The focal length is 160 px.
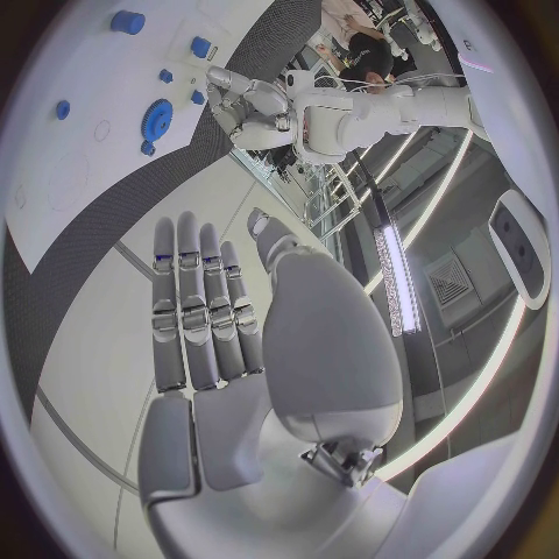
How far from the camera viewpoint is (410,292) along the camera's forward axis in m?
0.430

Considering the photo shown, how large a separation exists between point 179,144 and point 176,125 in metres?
0.069

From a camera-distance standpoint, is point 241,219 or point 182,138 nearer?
point 182,138

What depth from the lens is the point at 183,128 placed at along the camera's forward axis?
24.2 cm

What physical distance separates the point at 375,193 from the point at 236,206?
1.046 metres

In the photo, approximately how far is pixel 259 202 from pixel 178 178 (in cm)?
100.8

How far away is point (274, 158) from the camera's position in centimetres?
175.2

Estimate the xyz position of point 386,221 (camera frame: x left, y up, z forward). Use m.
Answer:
(-0.466, 0.193, 0.536)

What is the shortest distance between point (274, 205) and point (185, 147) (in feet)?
3.686

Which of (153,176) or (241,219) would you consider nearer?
(153,176)

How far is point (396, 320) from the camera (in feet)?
1.461

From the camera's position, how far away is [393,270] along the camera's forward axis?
1.616 feet

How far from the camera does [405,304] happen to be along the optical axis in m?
0.435

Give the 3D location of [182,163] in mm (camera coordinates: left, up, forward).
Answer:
(255, 260, 348)

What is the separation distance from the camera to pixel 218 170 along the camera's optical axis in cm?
116.4

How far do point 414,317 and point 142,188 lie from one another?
824 mm

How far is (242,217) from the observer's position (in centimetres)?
127.8

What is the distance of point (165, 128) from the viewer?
0.573 feet

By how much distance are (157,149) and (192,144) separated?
141 millimetres

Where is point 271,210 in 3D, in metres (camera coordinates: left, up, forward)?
(0.016, 0.504, 1.365)
